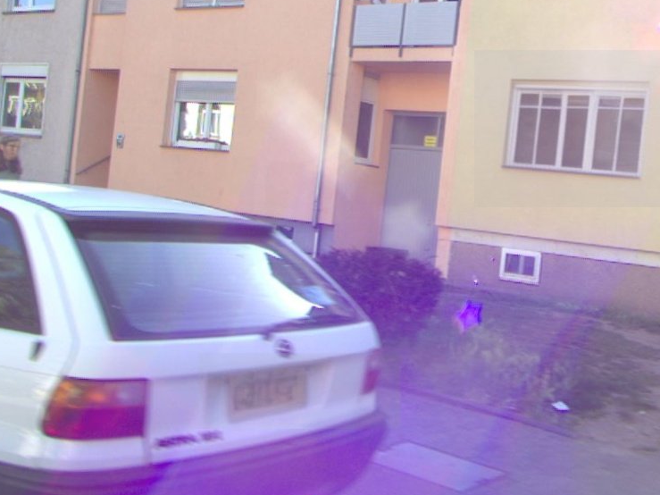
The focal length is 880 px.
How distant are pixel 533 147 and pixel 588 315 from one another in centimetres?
536

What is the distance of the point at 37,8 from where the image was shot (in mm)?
27306

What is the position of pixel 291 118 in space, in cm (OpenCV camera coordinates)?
(-70, -251, 1832)

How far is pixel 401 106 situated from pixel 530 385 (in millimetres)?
11633

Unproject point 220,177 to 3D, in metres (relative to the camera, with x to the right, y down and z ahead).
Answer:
(-2.25, -1.44, 19.65)

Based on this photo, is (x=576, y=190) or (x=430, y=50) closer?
(x=576, y=190)

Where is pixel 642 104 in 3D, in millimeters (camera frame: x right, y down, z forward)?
(4976, -2211, 13430)

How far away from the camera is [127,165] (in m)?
21.8

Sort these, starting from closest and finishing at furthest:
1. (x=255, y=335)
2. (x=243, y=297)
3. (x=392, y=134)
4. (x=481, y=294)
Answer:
(x=255, y=335), (x=243, y=297), (x=481, y=294), (x=392, y=134)

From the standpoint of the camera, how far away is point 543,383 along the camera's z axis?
278 inches

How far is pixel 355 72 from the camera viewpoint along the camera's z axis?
1749 centimetres

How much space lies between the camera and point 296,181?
59.6 ft

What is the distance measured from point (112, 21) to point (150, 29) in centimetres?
170

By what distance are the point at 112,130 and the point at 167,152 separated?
3.54 metres

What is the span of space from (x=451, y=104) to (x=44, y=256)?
42.9 feet

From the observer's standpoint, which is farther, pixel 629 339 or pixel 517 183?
pixel 517 183

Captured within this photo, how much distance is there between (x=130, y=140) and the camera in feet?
71.3

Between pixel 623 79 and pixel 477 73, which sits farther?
pixel 477 73

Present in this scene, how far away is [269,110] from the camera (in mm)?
18748

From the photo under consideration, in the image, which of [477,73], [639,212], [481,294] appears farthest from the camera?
[477,73]

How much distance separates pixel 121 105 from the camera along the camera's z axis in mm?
22056

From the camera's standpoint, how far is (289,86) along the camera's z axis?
18.4 meters

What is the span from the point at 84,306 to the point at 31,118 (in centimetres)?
2591
